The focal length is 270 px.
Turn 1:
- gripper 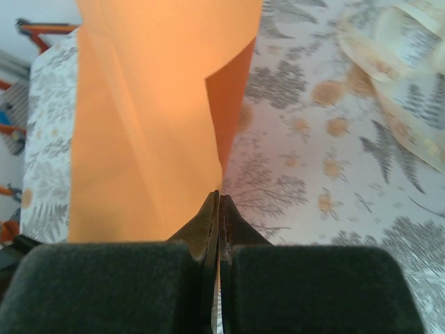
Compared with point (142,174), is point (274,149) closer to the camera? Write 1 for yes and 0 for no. 1
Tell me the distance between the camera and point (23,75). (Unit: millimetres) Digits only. 669
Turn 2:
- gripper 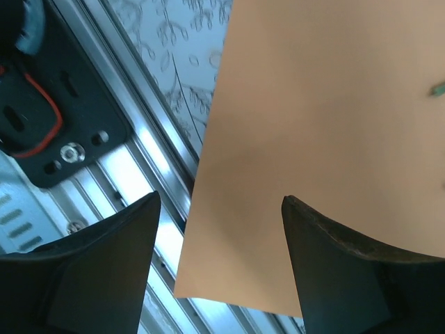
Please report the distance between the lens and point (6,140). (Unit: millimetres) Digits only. 162
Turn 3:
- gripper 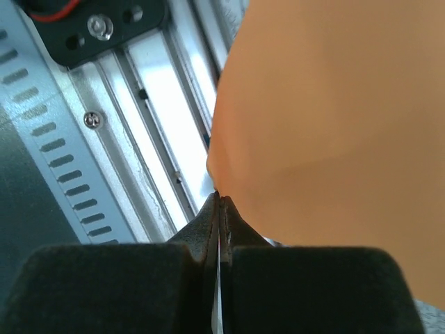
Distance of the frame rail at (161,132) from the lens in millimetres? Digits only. 168
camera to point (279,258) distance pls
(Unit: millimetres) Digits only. 34
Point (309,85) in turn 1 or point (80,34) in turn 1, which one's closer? point (309,85) in turn 1
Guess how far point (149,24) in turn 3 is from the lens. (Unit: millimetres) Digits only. 140
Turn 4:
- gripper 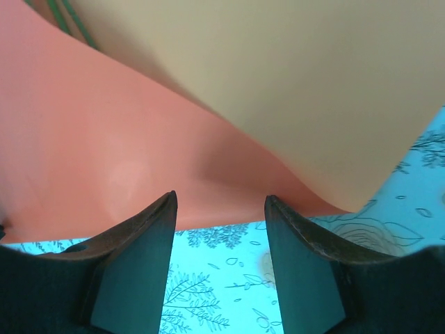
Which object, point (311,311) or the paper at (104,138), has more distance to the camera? paper at (104,138)
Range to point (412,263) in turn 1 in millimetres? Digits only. 226
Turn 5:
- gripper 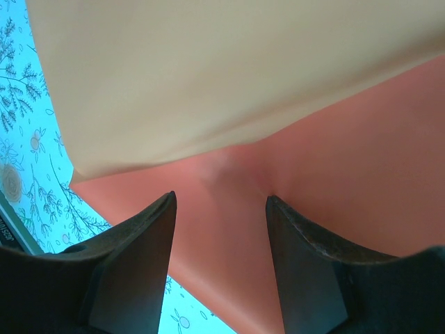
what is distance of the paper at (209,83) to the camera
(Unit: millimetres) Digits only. 162
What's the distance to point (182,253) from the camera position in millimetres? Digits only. 171
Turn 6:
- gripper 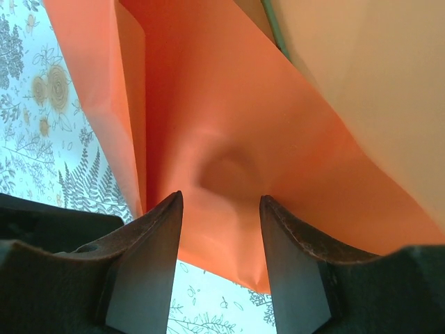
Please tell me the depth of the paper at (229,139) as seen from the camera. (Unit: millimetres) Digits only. 146
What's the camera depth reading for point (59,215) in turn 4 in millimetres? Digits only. 246
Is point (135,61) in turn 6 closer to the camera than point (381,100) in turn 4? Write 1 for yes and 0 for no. 0
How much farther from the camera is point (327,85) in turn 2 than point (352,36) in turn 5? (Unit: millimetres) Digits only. 44
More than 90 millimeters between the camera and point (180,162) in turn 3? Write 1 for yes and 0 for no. 1
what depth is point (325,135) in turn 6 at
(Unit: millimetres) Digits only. 124
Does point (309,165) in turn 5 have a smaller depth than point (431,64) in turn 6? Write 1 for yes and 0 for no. 0
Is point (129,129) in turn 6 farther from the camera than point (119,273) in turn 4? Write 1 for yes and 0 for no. 1
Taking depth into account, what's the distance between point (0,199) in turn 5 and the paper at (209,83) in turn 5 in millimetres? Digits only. 284
